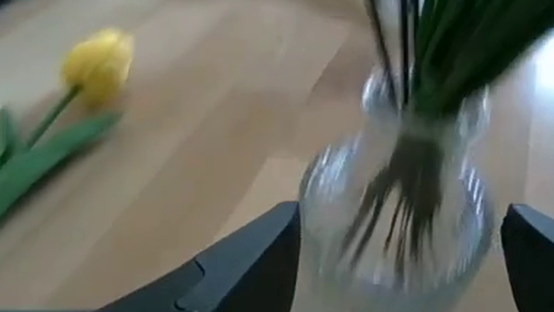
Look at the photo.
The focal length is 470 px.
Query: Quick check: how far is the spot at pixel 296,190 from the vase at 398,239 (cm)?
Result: 13.0 centimetres
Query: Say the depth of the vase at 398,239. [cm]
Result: 12.0 centimetres
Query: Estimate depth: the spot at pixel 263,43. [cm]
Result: 34.0 centimetres
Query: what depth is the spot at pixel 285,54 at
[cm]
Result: 33.1 centimetres
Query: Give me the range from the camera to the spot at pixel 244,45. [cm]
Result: 33.7 centimetres
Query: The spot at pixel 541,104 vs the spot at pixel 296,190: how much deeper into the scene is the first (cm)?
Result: 4.8 centimetres
